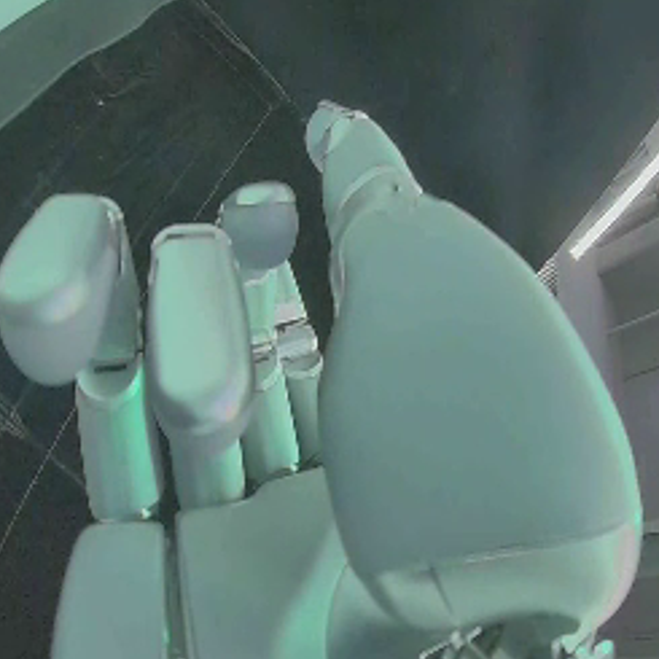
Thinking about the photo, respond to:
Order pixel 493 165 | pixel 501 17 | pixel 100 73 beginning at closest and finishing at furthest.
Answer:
pixel 100 73, pixel 501 17, pixel 493 165

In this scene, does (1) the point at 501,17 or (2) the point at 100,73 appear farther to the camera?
(1) the point at 501,17

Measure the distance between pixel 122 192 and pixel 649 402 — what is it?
10.559 ft

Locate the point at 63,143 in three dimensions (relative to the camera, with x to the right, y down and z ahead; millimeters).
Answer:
(-538, -266, 573)

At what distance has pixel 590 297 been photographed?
227.0 cm

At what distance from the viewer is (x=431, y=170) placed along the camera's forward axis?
104.1cm

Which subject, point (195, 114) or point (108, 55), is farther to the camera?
point (195, 114)

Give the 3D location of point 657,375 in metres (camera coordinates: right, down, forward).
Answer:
(2.421, 0.394, 2.035)

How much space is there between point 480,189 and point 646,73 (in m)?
0.67

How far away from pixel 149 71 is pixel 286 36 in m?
0.37

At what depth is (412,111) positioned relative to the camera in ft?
3.05

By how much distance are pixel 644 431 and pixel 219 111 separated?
3.07 meters

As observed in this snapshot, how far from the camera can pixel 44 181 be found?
1.831 ft

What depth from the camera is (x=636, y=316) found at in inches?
86.91

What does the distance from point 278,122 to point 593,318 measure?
2.52m

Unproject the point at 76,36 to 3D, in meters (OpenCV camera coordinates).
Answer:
(-0.192, -0.160, 0.193)

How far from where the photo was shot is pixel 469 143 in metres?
0.97

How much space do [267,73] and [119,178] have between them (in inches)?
17.91

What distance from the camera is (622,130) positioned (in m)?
0.86

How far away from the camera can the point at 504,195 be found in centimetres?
106.2

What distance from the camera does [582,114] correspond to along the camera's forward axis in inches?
33.80

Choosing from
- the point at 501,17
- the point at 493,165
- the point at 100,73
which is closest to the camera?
the point at 100,73

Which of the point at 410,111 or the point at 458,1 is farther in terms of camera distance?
the point at 410,111
